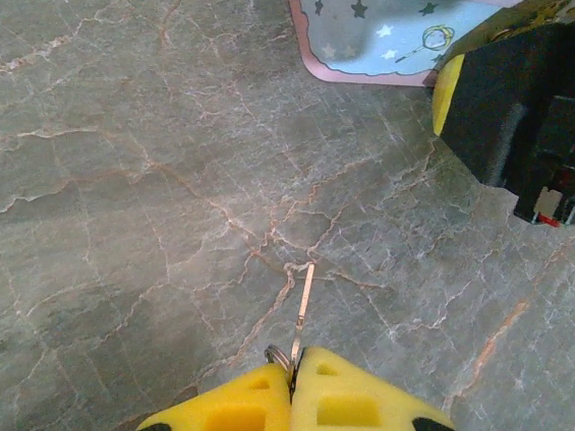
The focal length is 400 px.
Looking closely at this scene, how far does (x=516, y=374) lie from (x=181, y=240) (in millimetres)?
173

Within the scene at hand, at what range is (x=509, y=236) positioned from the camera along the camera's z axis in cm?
21.3

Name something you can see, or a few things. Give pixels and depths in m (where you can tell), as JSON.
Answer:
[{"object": "key", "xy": [302, 305]}, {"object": "bench", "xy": [120, 185], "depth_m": 0.139}, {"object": "cartoon tin", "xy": [374, 34], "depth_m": 0.160}]

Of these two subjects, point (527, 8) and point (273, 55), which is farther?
point (273, 55)

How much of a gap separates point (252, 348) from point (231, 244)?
0.04 metres

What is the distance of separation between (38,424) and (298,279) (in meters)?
0.10

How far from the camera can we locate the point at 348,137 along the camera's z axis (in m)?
0.18

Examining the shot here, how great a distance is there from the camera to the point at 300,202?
0.546 feet

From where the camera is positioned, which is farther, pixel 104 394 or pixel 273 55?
pixel 273 55

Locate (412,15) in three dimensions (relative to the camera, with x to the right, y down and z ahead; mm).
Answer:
(47, -74, 150)

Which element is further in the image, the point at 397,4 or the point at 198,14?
the point at 198,14

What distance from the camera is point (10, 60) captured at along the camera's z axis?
5.30 inches

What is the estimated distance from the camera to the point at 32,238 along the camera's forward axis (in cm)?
12.4

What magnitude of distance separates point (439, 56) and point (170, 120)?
11.8 centimetres

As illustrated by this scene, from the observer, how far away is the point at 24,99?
134mm

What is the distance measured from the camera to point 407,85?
0.684 feet

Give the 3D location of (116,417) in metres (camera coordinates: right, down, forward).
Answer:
(-0.053, 0.063, 0.122)

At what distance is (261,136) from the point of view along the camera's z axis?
16.7 cm
